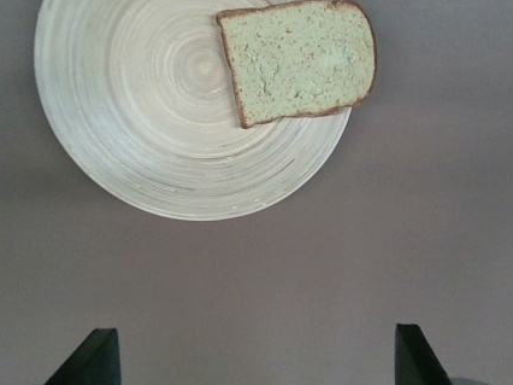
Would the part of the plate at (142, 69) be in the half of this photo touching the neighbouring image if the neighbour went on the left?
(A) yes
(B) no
A
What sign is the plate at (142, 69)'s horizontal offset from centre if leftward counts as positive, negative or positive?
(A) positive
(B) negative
A
